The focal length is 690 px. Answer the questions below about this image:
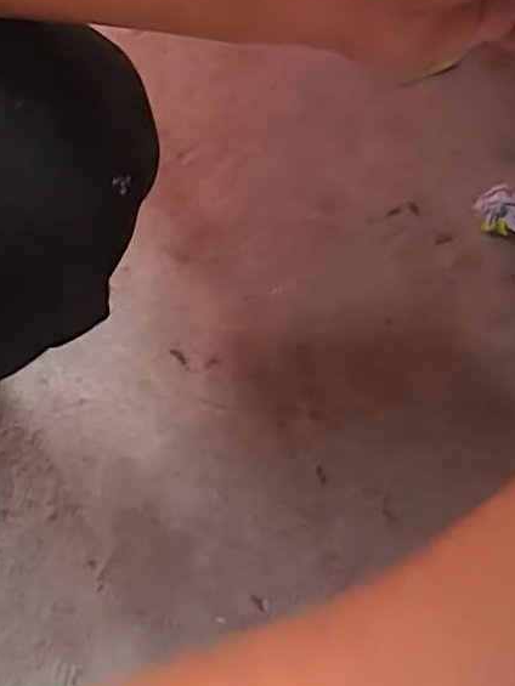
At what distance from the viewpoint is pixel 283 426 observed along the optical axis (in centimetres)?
58.5

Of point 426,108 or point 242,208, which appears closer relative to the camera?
point 242,208

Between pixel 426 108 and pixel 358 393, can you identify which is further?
pixel 426 108

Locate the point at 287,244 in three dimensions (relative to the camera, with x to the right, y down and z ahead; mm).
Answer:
(28, -95, 647)

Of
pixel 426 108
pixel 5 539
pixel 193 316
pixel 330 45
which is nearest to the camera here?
pixel 330 45

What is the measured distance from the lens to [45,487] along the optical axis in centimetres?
57.0

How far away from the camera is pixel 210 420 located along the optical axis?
58.7 centimetres

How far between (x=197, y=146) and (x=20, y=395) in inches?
11.50

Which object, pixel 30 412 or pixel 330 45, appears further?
pixel 30 412

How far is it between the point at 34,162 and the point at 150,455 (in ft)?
1.254

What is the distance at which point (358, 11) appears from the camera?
178 mm

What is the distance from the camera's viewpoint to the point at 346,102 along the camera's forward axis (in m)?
0.716

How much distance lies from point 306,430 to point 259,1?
43.2cm

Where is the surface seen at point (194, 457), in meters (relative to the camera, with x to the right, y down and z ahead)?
(-0.050, 0.086, 0.582)

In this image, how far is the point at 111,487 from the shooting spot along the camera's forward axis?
572 millimetres

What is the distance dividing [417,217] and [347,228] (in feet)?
0.231

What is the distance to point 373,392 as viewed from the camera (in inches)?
23.44

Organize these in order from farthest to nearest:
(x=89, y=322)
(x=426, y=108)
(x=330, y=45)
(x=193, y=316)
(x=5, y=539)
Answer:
(x=426, y=108) > (x=193, y=316) > (x=5, y=539) > (x=89, y=322) > (x=330, y=45)

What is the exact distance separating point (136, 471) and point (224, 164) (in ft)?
0.994

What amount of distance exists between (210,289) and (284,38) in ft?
1.439

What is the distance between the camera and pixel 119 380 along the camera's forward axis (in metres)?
0.599

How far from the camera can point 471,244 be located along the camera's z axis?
0.656m

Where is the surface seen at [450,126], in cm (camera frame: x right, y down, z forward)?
(21.0, -23.5, 72.1)
